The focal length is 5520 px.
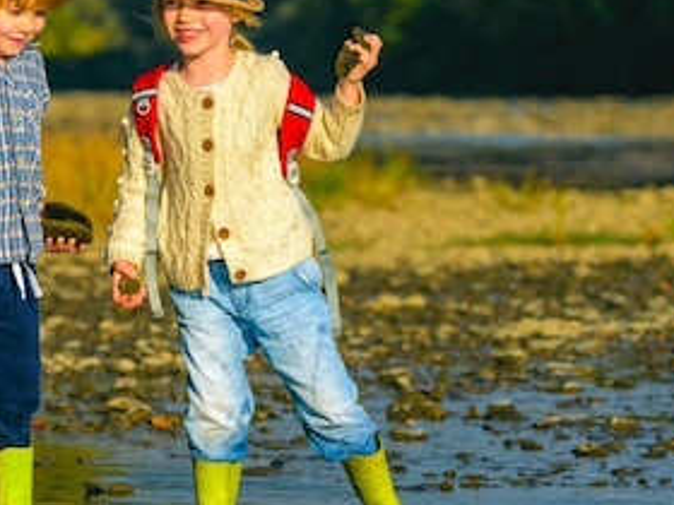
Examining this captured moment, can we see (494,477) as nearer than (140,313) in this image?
Yes

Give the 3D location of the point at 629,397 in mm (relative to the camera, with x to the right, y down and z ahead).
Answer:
(1268, 631, 23931)

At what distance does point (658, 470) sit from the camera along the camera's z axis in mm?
19614

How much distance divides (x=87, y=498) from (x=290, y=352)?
6.97 ft

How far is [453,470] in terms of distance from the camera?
19570 mm

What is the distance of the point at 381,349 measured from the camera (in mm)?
27736

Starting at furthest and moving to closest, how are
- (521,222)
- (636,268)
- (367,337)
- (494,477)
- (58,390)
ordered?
(521,222), (636,268), (367,337), (58,390), (494,477)

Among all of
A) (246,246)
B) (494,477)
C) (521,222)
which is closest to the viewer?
(246,246)

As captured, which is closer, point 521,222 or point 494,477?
point 494,477

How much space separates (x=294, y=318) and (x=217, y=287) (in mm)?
248

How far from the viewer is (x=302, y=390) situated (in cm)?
1652

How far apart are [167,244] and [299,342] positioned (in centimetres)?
53

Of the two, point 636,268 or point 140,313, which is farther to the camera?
point 636,268

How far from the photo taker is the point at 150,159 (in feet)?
54.4

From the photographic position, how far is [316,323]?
16504mm

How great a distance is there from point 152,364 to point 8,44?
1021cm

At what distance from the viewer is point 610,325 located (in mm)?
29983

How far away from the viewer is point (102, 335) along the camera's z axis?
95.1 ft

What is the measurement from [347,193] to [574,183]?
47.9ft

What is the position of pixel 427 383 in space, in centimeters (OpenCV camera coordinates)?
(41, 59, 2501)

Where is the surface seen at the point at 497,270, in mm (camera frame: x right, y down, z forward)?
(1080, 122, 37247)

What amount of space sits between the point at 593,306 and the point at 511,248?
880 cm

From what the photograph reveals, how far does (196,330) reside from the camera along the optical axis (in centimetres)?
1650
